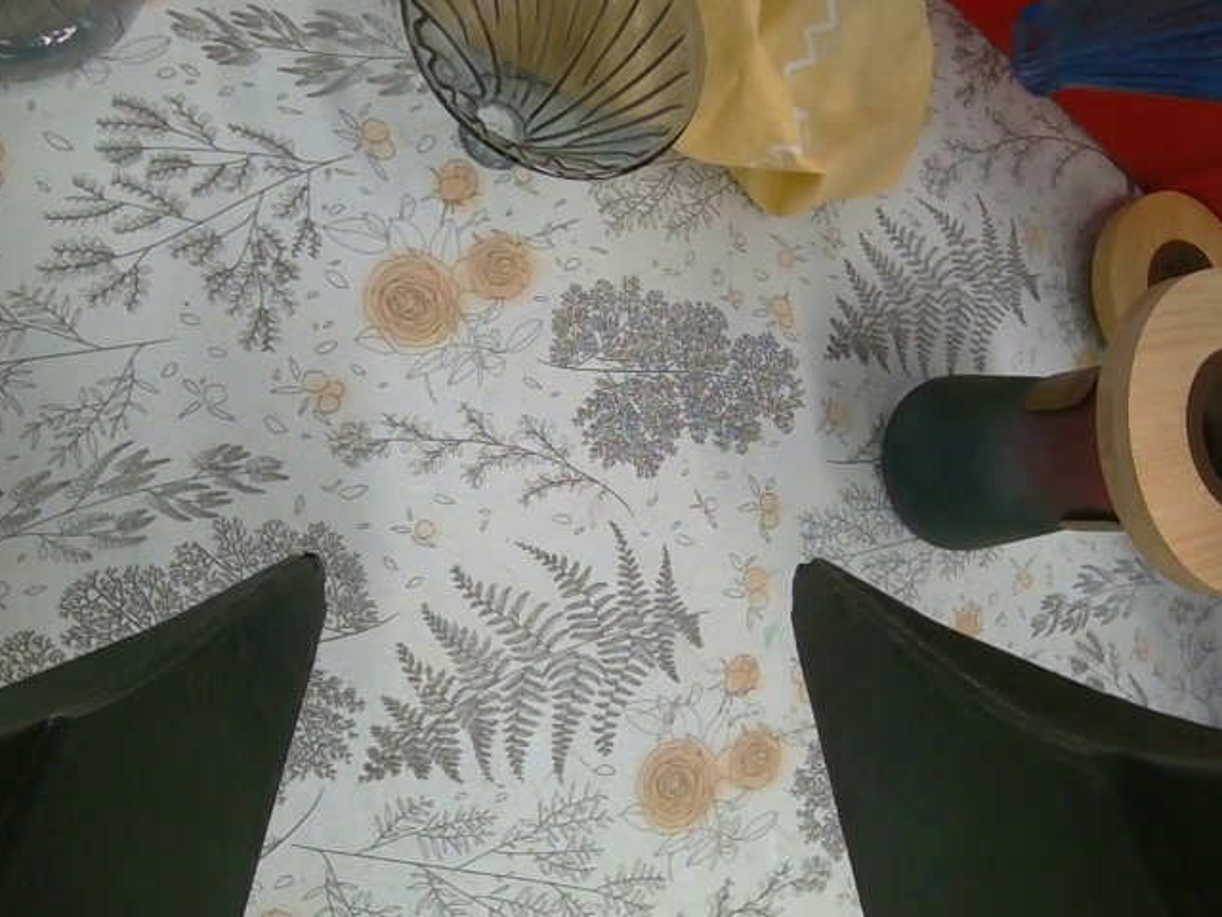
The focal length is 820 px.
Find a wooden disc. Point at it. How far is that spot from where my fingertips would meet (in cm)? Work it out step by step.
Where the fingertips would meet: at (559, 571), depth ≈ 14.9 cm
Wooden disc: at (1217, 396), depth ≈ 29.6 cm
Ahead = object depth − fingertip depth = 29.6 − 14.9 = 14.7 cm
Right of the fingertips ≈ 23.8 cm
Down from the fingertips ≈ -4.5 cm
Straight-line distance = √(ahead² + right² + down²) = √(14.7² + 23.8² + (-4.5)²) = 28.3 cm
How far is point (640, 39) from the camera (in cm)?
31.2
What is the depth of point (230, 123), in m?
0.315
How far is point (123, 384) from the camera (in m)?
0.296
